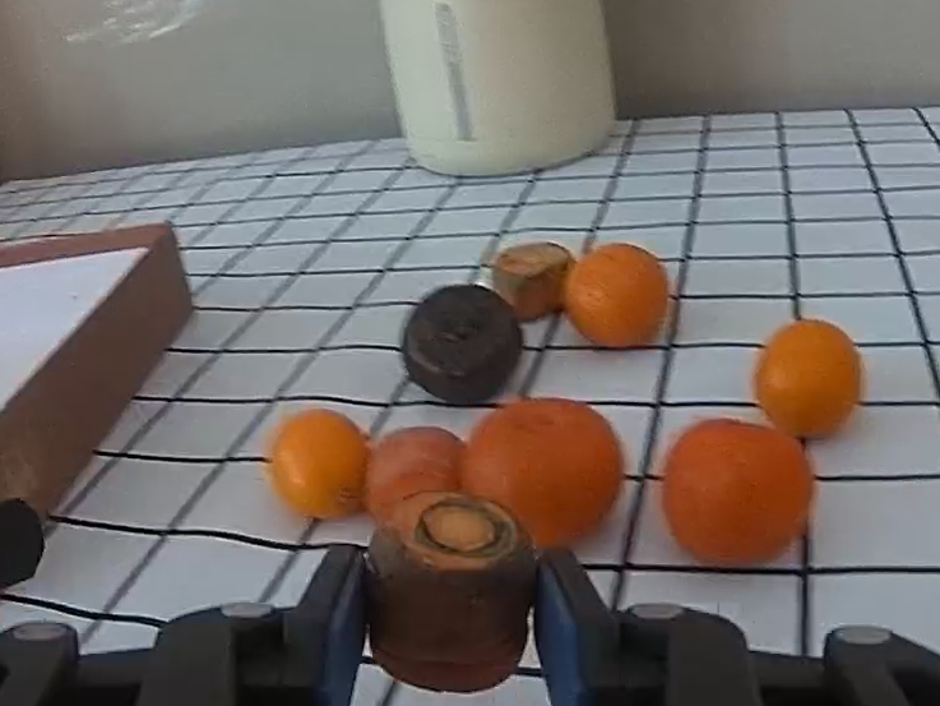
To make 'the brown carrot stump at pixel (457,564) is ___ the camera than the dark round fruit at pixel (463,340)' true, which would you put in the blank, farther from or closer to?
closer to
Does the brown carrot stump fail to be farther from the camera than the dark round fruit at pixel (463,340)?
yes
